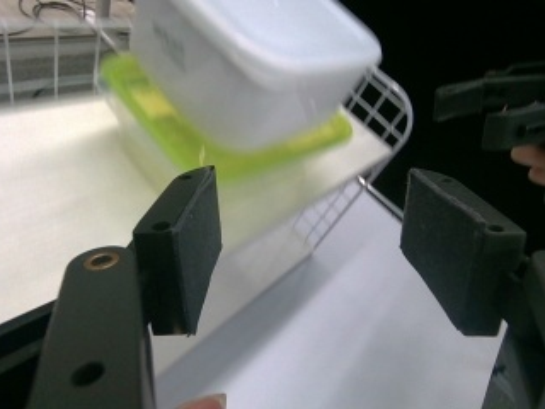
Prompt: How far does the camera sit from the point at <258, 276>?
A. 94.9 centimeters
B. 44.8 centimeters
Response: B. 44.8 centimeters

Prompt: What's the depth to the point at <496, 304>?
A. 8.1 centimeters
B. 17.5 centimeters
Response: A. 8.1 centimeters

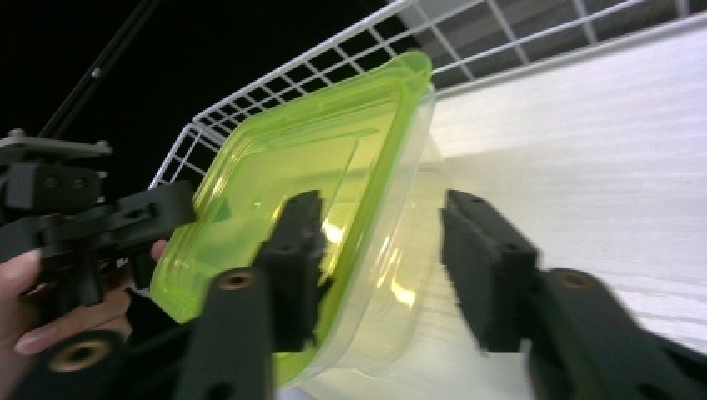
Prompt: How far does the camera sit from the point at <431, 205>?
A. 10.6 centimeters
B. 15.6 centimeters
Response: B. 15.6 centimeters

Prompt: What's the depth to the point at <626, 182>?
A. 39.5 centimeters
B. 20.9 centimeters
C. 5.9 centimeters
D. 11.1 centimeters
Response: D. 11.1 centimeters

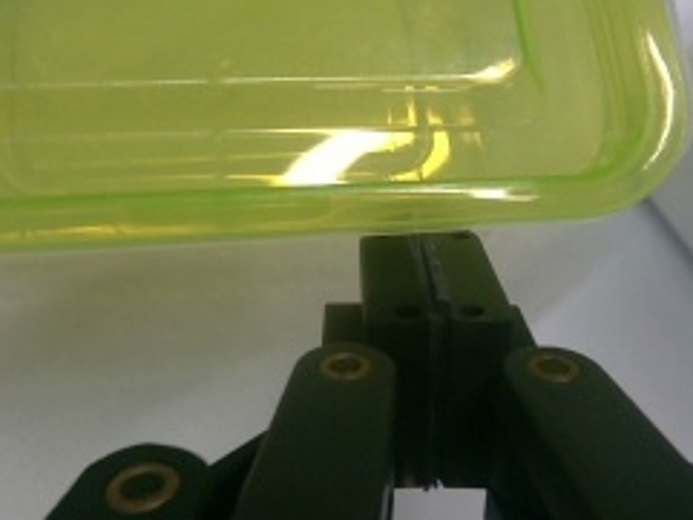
Prompt: How far does the camera sit from the point at <81, 58>?
A. 14.5 centimeters
B. 3.6 centimeters
C. 7.2 centimeters
D. 1.8 centimeters
Response: A. 14.5 centimeters

Prompt: What's the depth to the point at <467, 41>?
A. 3.2 centimeters
B. 16.2 centimeters
C. 5.5 centimeters
D. 9.4 centimeters
Response: B. 16.2 centimeters

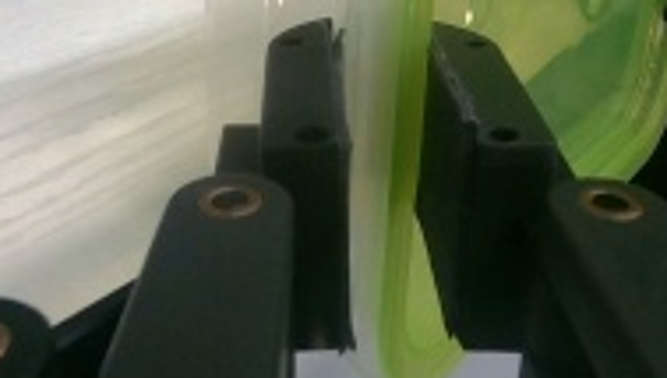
Prompt: How far does the camera sit from the point at <488, 333>?
A. 9.1 centimeters
B. 12.9 centimeters
Response: A. 9.1 centimeters

Prompt: What's the depth to the point at <400, 181>?
A. 10.6 centimeters
B. 20.0 centimeters
Response: A. 10.6 centimeters

